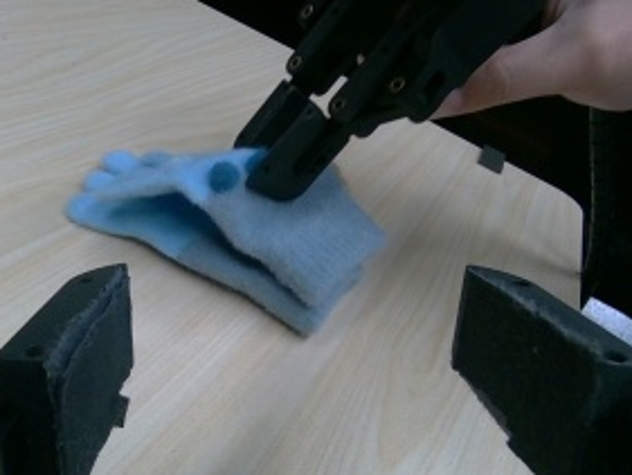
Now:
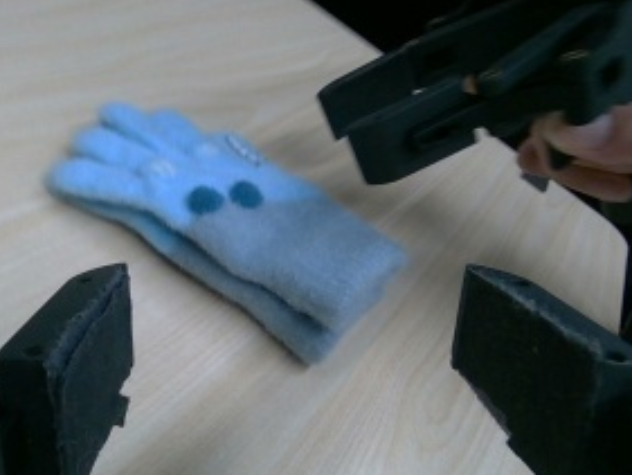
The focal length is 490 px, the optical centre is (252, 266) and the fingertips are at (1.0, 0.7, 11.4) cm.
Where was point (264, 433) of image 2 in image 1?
[275, 394]
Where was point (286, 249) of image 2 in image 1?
[280, 232]
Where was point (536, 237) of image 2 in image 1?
[496, 212]
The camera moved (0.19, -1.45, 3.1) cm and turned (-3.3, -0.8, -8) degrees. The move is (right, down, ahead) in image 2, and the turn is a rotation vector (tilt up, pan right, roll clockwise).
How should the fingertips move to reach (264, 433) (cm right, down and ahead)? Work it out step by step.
Match in image 1: (275, 394)
Lens distortion: small
Without the rotation = (275, 394) rotated by (3.3, 0.8, 8) degrees = (266, 367)
Disparity in y = 367 − 433 = -66 px
Pixels from centre = 367 − 266 = 101 px
Depth = (focal length × move down − pixels from centre × move ahead) ÷ disparity = (490 × (-1.45) − 101 × 3.1) ÷ (-66) = (-710.5 − 313.1) ÷ (-66) = -1023.6 ÷ (-66) = 15.5 cm
Right of the camera = (x − centre x) × depth ÷ focal length = (264 − 252) × 15.5 ÷ 490 = 0.4 cm
Down from the camera = (y − centre y) × depth ÷ focal length = (433 − 266) × 15.5 ÷ 490 = 5.3 cm
Offset = (right, down, depth) − fingertips = (0.4, 5.3, 15.5) − (1.0, 0.7, 11.4) = (-0.6, 4.6, 4.1) cm
Is that point where the fingertips would close? no
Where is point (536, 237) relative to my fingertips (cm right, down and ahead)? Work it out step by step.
Match in image 1: (496, 212)
Lens distortion: small
Without the rotation = (496, 212) rotated by (3.3, 0.8, 8) degrees = (513, 218)
Disparity in x = 513 − 536 = -23 px
Pixels from centre = 513 − 252 = 261 px
Depth = (focal length × move right − pixels from centre × move ahead) ÷ disparity = (490 × 0.19 − 261 × 3.1) ÷ (-23) = (93.1 − 809.1) ÷ (-23) = -716 ÷ (-23) = 31.1 cm
Right of the camera ≈ 18.2 cm
Down from the camera ≈ -1.8 cm
Offset = (right, down, depth) − fingertips = (18.2, -1.8, 31.1) − (1.0, 0.7, 11.4) = (17.2, -2.5, 19.7) cm
Is that point where the fingertips would close? no
